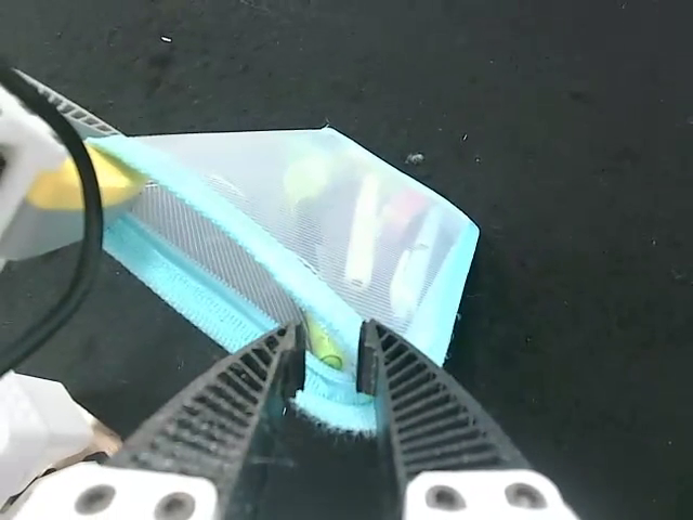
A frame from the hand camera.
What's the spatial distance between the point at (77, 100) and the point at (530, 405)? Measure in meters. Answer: Around 0.375 m.
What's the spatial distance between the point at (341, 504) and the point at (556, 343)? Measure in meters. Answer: Around 0.150 m.
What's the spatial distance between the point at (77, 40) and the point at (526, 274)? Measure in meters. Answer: Around 0.380 m.
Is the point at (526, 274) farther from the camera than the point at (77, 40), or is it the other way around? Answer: The point at (77, 40).
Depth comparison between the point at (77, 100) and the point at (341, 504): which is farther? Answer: The point at (77, 100).
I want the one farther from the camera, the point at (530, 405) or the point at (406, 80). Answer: The point at (406, 80).
